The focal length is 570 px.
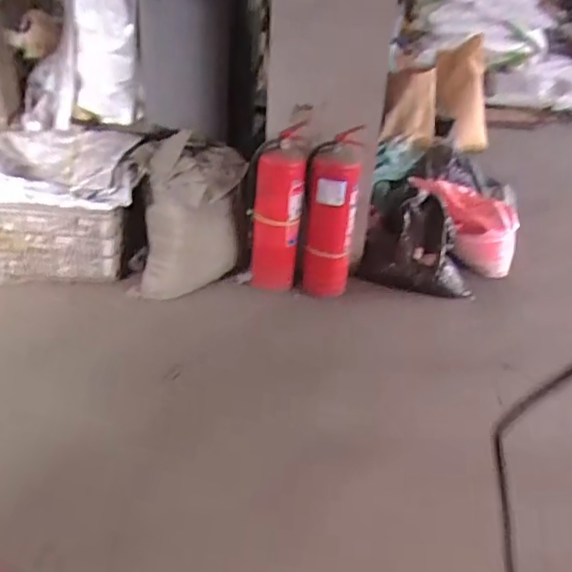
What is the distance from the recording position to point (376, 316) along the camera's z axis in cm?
189.8

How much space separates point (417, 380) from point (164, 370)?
777 millimetres

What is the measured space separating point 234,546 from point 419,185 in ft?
5.647

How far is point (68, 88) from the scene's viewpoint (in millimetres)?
2656

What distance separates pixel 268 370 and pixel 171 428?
12.77 inches

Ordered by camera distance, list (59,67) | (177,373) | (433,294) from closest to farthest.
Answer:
(177,373) → (433,294) → (59,67)

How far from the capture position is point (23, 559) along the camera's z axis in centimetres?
107.9

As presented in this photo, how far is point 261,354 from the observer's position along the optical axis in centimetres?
166.8

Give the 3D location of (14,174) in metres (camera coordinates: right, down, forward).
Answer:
(-0.906, -0.370, 1.907)

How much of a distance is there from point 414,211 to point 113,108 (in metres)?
1.324

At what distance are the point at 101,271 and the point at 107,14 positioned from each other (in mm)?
1266

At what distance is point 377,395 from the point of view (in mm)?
1750

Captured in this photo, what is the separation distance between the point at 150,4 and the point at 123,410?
1729 mm

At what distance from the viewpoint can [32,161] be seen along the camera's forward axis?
85.11 inches

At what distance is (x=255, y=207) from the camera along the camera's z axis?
6.438ft

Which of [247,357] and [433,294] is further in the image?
[433,294]

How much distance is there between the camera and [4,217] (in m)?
1.968

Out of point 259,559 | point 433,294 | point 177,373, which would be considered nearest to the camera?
point 259,559

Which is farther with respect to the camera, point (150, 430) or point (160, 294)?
point (160, 294)

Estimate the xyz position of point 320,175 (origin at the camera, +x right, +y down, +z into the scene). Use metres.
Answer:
(0.106, -0.343, 1.777)

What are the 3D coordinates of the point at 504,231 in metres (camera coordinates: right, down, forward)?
(0.923, -0.232, 2.413)

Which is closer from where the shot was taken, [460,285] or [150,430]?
[150,430]

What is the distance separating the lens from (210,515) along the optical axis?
3.647 feet
